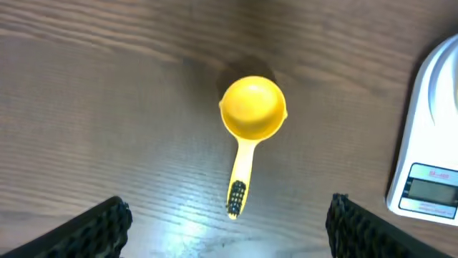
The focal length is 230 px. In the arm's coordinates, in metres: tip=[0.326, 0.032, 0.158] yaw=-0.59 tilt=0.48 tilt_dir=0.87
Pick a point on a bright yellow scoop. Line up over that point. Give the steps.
Bright yellow scoop: pixel (252, 104)
Going straight down, the gripper lands at: (221, 162)
Gap right in the picture ≈ 0.031 m
Gap up in the picture ≈ 0.064 m
Picture right, in the arm's axes = (cos(yaw), sin(yaw)) = (cos(-0.59), sin(-0.59)) = (0.831, -0.556)
Picture up, in the arm's axes = (-sin(yaw), cos(yaw)) = (0.556, 0.831)
Move = gap right × picture right + gap up × picture up = 0.031 × (0.831, -0.556) + 0.064 × (0.556, 0.831) = (0.061, 0.036) m
Goal = tip + move = (0.326, 0.032) + (0.061, 0.036) = (0.387, 0.068) m
Distance to move = √(0.061² + 0.036²) = 0.071 m
Lined up to begin with (within 0.02 m)? 0.071 ≥ 0.02, so no
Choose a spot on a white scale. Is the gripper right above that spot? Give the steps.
White scale: pixel (422, 197)
Going straight down, the gripper lands at: (221, 162)
Gap right in the picture ≈ 0.222 m
Gap up in the picture ≈ -0.035 m
Picture right, in the arm's axes = (cos(yaw), sin(yaw)) = (cos(-0.59), sin(-0.59)) = (0.831, -0.556)
Picture up, in the arm's axes = (-sin(yaw), cos(yaw)) = (0.556, 0.831)
Move = gap right × picture right + gap up × picture up = 0.222 × (0.831, -0.556) + (-0.035) × (0.556, 0.831) = (0.165, -0.153) m
Goal = tip + move = (0.326, 0.032) + (0.165, -0.153) = (0.491, -0.121) m
Distance to move = √(0.165² + (-0.153)²) = 0.225 m
Lined up (within 0.02 m)? 0.225 ≥ 0.02, so no
